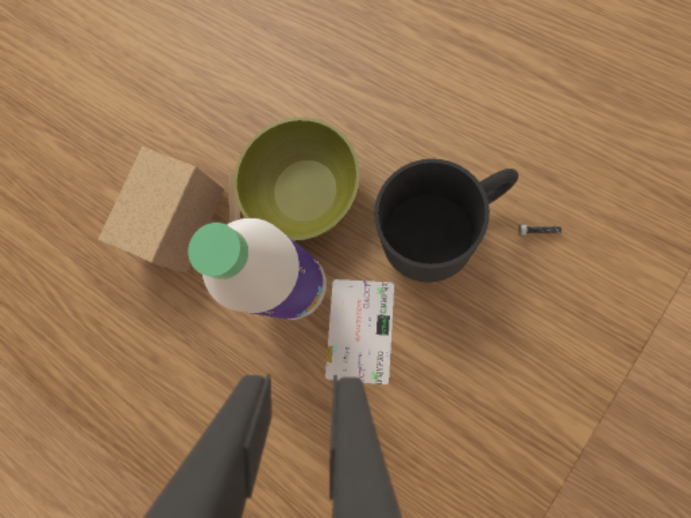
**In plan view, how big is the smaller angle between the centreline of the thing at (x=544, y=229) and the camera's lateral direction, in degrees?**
1

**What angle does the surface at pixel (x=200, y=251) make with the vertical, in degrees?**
90

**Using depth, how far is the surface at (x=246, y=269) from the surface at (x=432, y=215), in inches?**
8

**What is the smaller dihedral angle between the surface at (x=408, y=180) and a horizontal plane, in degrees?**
90

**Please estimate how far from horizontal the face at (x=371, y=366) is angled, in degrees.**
0

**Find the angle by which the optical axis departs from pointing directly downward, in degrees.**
13

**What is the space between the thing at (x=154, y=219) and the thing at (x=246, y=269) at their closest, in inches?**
3

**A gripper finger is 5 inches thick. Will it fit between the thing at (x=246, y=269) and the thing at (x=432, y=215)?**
no

